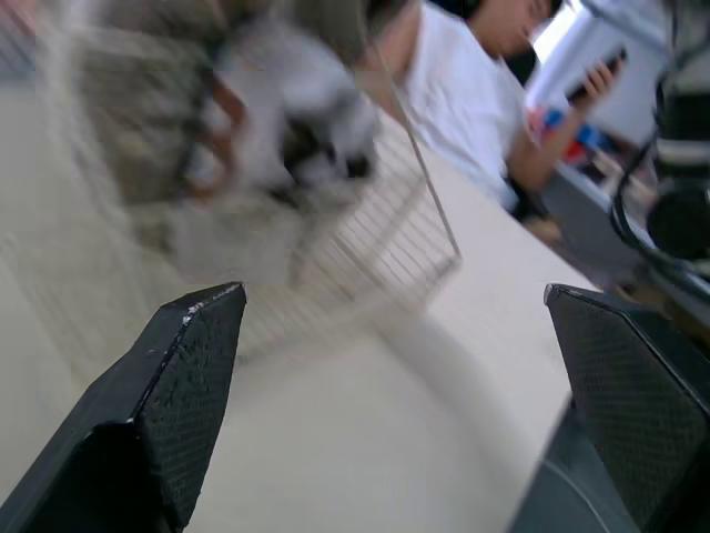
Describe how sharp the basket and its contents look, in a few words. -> Very blurry, with motion blur
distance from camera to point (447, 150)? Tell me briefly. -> 106.3 cm from the camera.
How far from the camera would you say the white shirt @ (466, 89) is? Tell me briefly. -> Its depth is about 110.2 cm.
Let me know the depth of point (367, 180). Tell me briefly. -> Close to 28.8 cm.
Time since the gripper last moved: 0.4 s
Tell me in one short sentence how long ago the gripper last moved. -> The gripper last moved 0.4 s ago.
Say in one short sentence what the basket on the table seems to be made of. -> It seems to be made of thin, pale wire.
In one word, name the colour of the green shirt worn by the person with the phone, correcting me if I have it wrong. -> White
